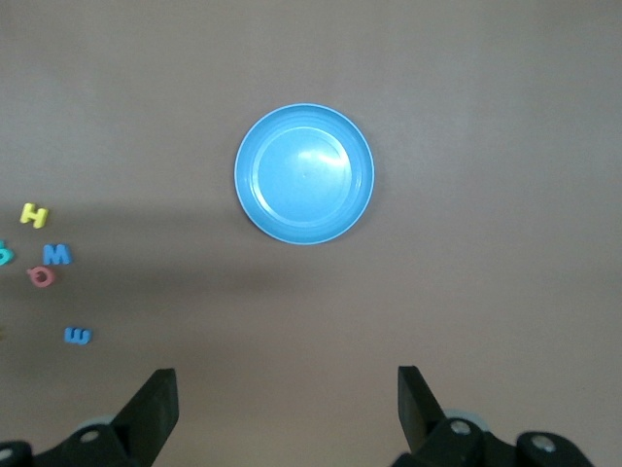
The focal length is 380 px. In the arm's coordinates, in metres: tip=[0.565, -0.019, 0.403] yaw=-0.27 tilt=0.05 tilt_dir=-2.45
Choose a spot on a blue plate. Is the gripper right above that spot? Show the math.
Blue plate: at (303, 162)
Spot straight below the gripper: (310, 234)
Gap right in the picture ≈ -0.008 m
Gap up in the picture ≈ 0.104 m
Picture right, in the arm's axes = (cos(yaw), sin(yaw)) = (cos(-0.27), sin(-0.27)) = (0.964, -0.267)
Picture up, in the arm's axes = (-sin(yaw), cos(yaw)) = (0.267, 0.964)
Move = gap right * picture right + gap up * picture up = -0.008 * (0.964, -0.267) + 0.104 * (0.267, 0.964) = (0.020, 0.102) m
Target = tip + move = (0.565, -0.019) + (0.020, 0.102) = (0.585, 0.083) m
Length of the move = sqrt(0.020^2 + 0.102^2) = 0.104 m
Lined up (within 0.02 m)? 0.104 >= 0.02, so no
